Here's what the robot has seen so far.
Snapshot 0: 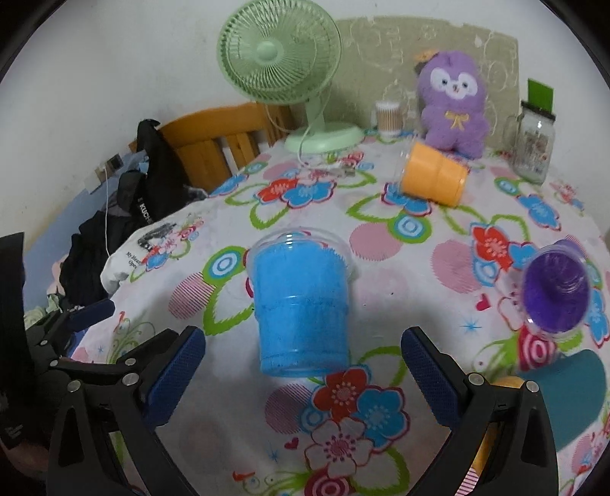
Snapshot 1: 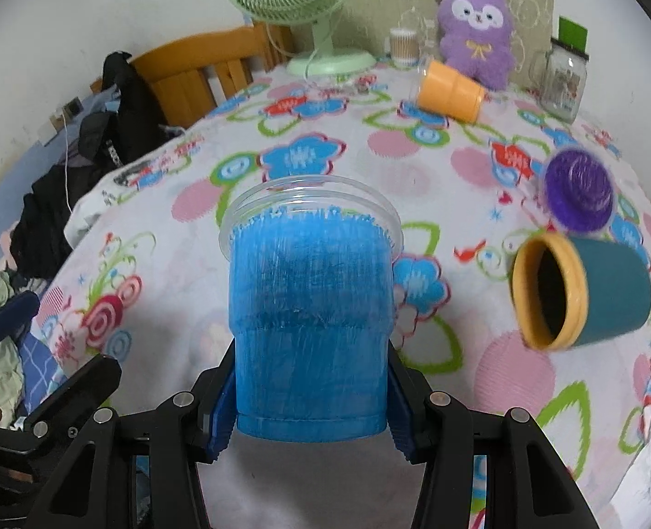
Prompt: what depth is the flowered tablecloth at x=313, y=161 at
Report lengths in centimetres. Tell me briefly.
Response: 25.5 cm from the camera.

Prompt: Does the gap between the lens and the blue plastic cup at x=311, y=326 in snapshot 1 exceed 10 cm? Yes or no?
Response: no

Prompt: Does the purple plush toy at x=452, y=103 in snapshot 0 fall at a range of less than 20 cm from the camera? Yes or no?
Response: no

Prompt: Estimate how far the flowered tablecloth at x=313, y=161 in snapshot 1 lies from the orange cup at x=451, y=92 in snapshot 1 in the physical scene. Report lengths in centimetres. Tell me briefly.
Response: About 17.8 cm, straight-line.

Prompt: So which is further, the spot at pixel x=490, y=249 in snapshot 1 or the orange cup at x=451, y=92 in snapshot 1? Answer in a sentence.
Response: The orange cup at x=451, y=92 in snapshot 1 is the more distant one.

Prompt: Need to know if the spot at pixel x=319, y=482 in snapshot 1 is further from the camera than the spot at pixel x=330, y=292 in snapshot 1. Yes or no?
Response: yes

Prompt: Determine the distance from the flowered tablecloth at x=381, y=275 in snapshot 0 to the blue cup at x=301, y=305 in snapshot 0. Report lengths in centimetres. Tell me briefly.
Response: Straight line: 10.1 cm.

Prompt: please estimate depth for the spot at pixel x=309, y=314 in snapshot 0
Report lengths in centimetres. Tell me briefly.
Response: Maybe 12.2 cm.

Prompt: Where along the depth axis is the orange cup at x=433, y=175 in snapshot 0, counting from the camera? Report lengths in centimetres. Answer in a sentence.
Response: I'd say 22.1 cm.

